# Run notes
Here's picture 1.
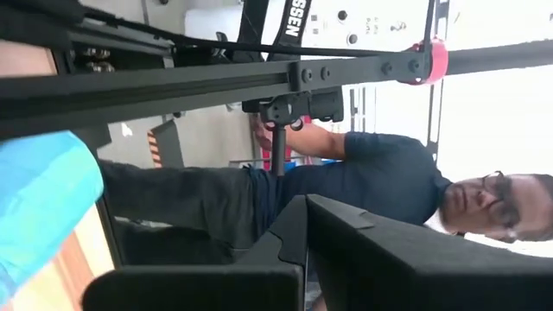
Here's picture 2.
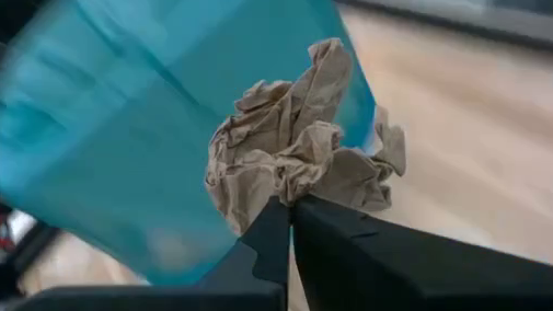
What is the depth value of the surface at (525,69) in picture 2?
roughly 0.380 m

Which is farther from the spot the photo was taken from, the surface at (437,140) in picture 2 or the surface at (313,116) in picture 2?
the surface at (437,140) in picture 2

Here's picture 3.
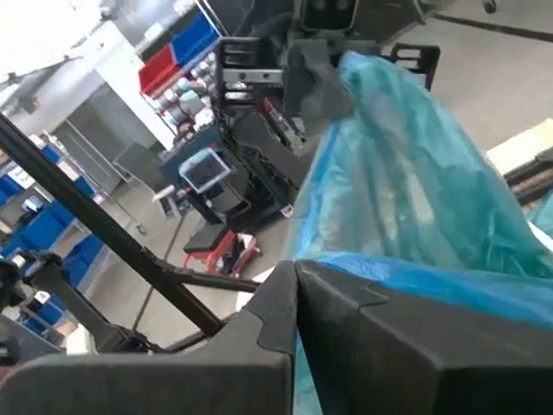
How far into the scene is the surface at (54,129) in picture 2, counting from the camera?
roughly 0.232 m

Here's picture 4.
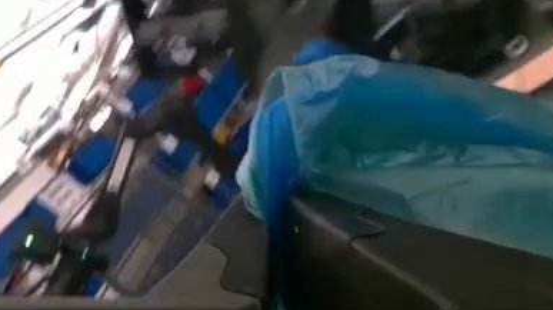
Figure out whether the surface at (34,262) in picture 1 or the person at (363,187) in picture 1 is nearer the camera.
the surface at (34,262) in picture 1

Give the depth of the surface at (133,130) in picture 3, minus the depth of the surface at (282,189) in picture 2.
4.571 m

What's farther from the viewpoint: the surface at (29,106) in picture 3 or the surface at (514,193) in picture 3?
the surface at (29,106) in picture 3

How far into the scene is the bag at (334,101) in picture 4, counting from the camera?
roughly 0.104 m

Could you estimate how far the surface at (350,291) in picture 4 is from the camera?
roughly 0.065 m

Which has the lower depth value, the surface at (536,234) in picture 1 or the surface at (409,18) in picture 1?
the surface at (536,234) in picture 1

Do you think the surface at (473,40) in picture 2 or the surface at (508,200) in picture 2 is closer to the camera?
the surface at (508,200) in picture 2

